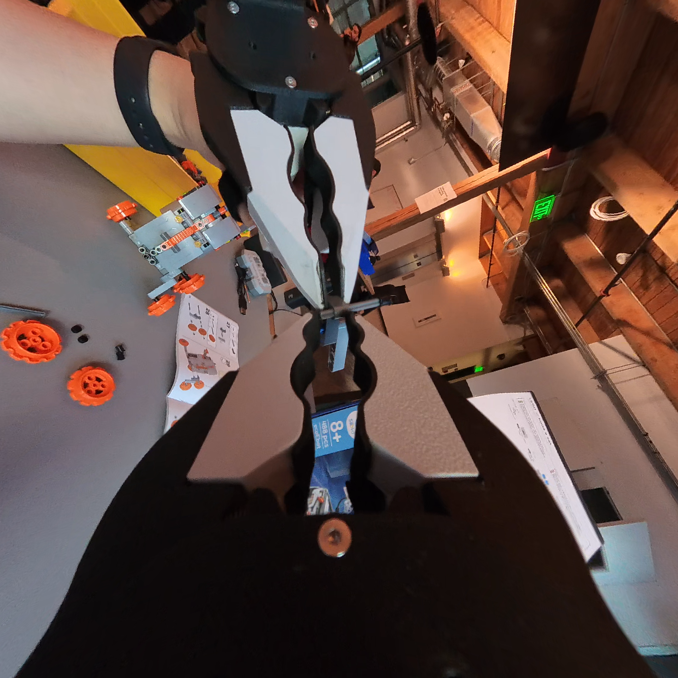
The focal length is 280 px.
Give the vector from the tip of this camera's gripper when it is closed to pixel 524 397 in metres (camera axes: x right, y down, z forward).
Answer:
(0.397, 0.137, 0.451)

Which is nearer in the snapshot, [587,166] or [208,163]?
[208,163]

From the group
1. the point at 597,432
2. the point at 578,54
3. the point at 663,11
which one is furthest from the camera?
the point at 597,432

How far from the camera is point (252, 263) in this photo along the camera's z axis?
629 millimetres

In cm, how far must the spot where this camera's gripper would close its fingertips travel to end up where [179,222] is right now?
28.7

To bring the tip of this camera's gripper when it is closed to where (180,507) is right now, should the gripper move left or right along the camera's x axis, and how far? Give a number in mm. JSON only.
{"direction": "left", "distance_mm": 31}

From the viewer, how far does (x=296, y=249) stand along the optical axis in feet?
0.445

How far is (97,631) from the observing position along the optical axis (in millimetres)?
40

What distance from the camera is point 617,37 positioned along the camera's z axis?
89.24 inches

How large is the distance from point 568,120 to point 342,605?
13.723 feet

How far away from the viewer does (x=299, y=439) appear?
7.2 cm

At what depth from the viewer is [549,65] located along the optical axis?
2320 mm

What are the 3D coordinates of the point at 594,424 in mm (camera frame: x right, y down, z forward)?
(3278, 1103, 3649)

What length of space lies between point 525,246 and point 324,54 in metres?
5.361

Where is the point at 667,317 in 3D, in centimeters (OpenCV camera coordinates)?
(356.5, -23.2, 308.6)

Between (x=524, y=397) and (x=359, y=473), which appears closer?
(x=359, y=473)

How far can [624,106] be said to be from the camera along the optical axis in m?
2.700

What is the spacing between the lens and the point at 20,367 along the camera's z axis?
0.246m

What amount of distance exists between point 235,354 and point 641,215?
375.6 cm

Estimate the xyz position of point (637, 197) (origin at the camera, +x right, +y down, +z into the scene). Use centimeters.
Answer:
(275.6, -130.7, 262.9)

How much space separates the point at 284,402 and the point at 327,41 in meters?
0.191

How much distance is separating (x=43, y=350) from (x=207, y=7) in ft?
0.960

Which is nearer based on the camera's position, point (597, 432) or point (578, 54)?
point (578, 54)

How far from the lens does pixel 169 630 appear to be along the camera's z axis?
0.133 feet

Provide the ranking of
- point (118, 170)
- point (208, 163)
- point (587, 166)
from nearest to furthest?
point (118, 170), point (208, 163), point (587, 166)

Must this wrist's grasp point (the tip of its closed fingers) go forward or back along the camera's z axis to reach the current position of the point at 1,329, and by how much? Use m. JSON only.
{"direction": "forward", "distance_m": 0.090}

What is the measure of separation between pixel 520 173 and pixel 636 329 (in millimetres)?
2257
